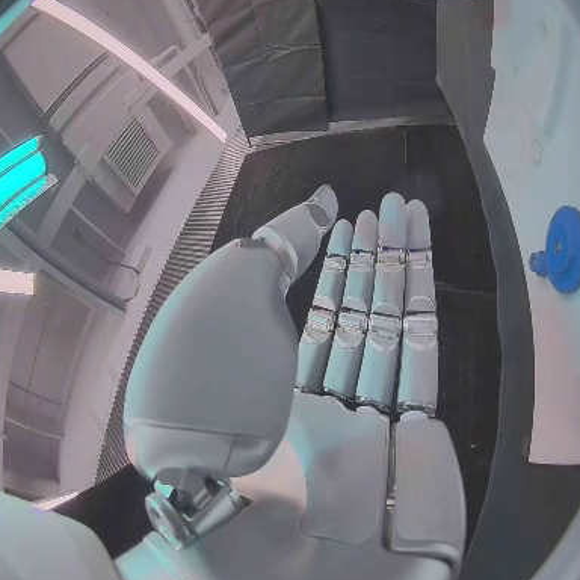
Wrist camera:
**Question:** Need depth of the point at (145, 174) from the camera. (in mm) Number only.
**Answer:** 1368

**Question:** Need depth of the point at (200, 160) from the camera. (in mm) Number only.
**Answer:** 1550

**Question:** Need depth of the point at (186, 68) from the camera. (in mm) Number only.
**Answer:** 1607

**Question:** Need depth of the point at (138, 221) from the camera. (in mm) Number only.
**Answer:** 1433

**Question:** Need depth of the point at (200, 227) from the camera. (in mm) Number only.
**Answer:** 1146

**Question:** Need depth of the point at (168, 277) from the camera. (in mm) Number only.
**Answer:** 1071

